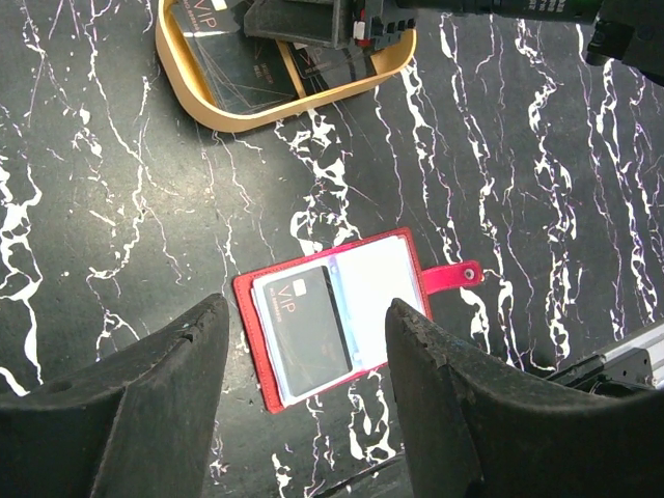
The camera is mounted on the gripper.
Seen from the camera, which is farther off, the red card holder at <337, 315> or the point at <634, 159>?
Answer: The point at <634, 159> is more distant.
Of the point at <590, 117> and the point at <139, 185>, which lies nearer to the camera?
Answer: Pretty sure it's the point at <139, 185>.
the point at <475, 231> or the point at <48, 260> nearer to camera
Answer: The point at <48, 260> is the nearer one.
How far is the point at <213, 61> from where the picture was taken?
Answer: 30.1 cm.
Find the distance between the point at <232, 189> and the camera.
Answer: About 32.3 cm.
